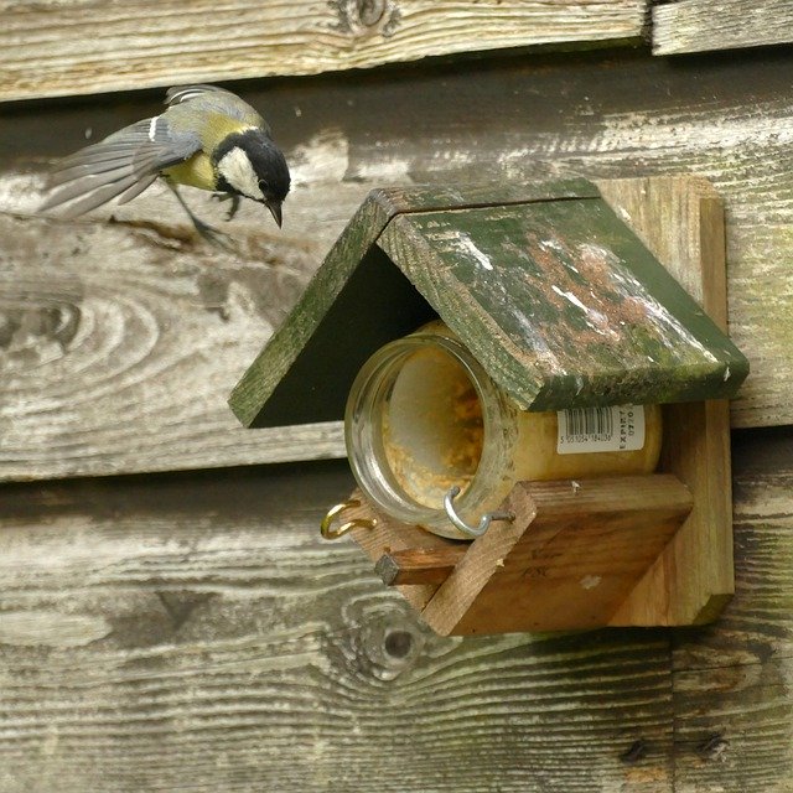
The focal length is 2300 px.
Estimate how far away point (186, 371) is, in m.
1.181
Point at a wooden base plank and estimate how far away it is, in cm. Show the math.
Location: (687, 424)
Edges: (679, 179), (694, 621)
Size in the image = sqrt((694 - 679)**2 + (621 - 179)**2) = 442 px
True size ~ 19.8 cm
Distance from the camera = focal length * true size / size in the image = 2300 * 19.8 / 442 = 103.0 cm
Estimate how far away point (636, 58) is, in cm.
108.8
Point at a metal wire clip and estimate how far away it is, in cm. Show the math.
Location: (464, 524)
Edges: (444, 507), (511, 522)
Size in the image = sqrt((511 - 444)**2 + (522 - 507)**2) = 69 px
True size ~ 2.9 cm
Distance from the camera = focal length * true size / size in the image = 2300 * 2.9 / 69 = 96.7 cm
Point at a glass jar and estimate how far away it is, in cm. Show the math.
Location: (471, 435)
Edges: (345, 423), (657, 452)
Size in the image = sqrt((657 - 345)**2 + (452 - 423)**2) = 313 px
True size ~ 14.0 cm
Distance from the camera = focal length * true size / size in the image = 2300 * 14.0 / 313 = 102.9 cm
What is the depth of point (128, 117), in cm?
119.4
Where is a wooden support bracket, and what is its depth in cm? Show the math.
Location: (544, 556)
Edges: (393, 581), (690, 509)
Size in the image = sqrt((690 - 393)**2 + (581 - 509)**2) = 306 px
True size ~ 13.2 cm
Distance from the camera = focal length * true size / size in the image = 2300 * 13.2 / 306 = 99.2 cm
